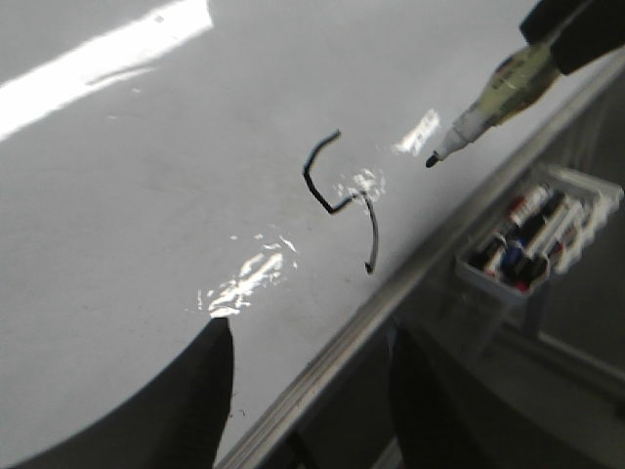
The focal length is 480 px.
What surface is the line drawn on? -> It is drawn on a shiny whiteboard.
Estimate the distance from the camera to the spot at pixel (x=352, y=319). -> Approx. 319 millimeters.
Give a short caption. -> Marker near a drawn black squiggle
Please compute the straight-line distance between the spot at pixel (x=321, y=280) and the spot at pixel (x=552, y=238). -> Approx. 344 millimeters.
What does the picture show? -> A marker is held near a whiteboard with a black squiggly line on it, and a tray of markers sits off to the right.
Distance from the whiteboard at (x=147, y=195) to the spot at pixel (x=322, y=41)? -> Approx. 172 millimeters.
Of the spot at pixel (x=322, y=41) and the whiteboard at (x=147, y=195), which lies nearer to the camera? -> The whiteboard at (x=147, y=195).
